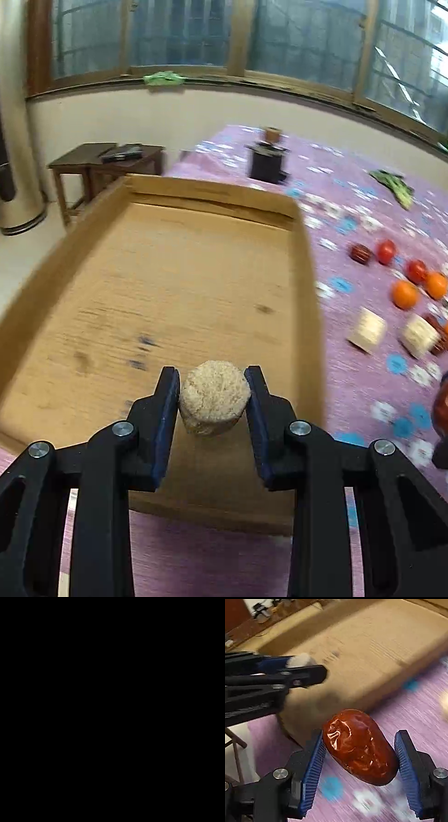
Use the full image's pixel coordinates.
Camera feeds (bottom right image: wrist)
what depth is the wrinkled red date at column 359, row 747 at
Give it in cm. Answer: Around 10.0 centimeters
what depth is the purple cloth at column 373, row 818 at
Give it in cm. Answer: Around 14.7 centimeters
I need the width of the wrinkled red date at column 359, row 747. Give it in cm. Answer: Around 2.9 centimeters
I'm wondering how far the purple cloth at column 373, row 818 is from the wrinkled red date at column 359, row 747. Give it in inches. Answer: Around 3.8 inches
